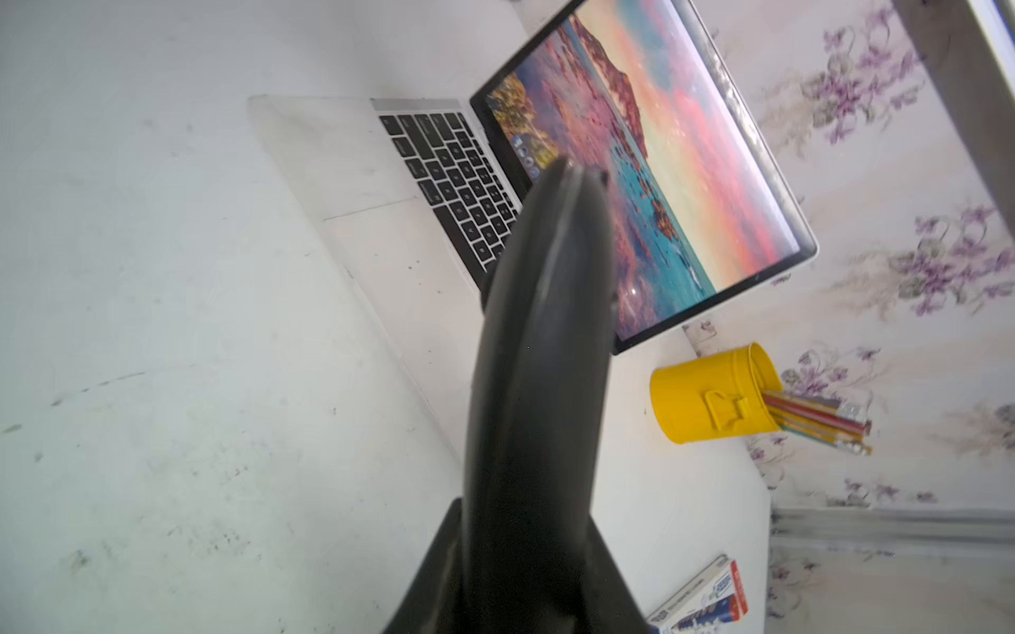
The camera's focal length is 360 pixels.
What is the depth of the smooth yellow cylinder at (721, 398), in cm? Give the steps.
Actual span ~ 14.7 cm
Edges: (656, 416), (781, 382)
Span in pixels = sqrt((781 - 656)**2 + (416 - 382)**2) = 130 px
Depth = focal length * actual span / span in pixels = 360 * 14.7 / 130 = 40.7 cm
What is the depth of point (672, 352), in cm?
51.3
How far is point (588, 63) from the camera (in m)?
0.34
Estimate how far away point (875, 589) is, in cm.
48.6
